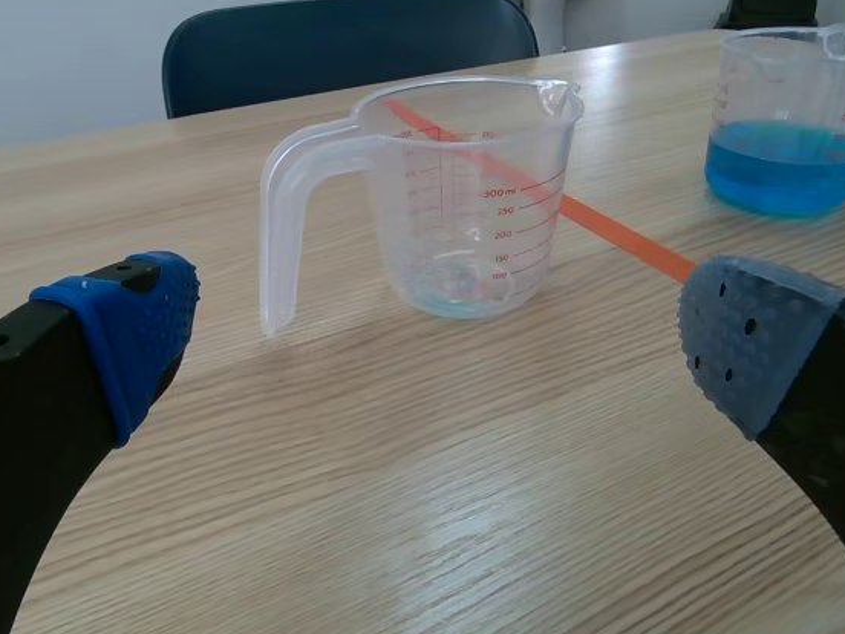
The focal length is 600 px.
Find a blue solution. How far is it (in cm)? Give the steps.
Pixel: (772, 167)
Endpoints: (774, 215), (793, 122)
Apparent size = sqrt((793 - 774)^2 + (215 - 122)^2) = 95 px
True size: about 5.2 cm
Distance from the camera = focal length * true size / apparent size = 600 * 5.2 / 95 = 32.8 cm
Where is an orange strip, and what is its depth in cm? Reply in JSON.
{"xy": [668, 262], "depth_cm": 30.2}
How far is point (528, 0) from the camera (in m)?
2.226
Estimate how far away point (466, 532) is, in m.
0.180
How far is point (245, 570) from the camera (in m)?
0.173
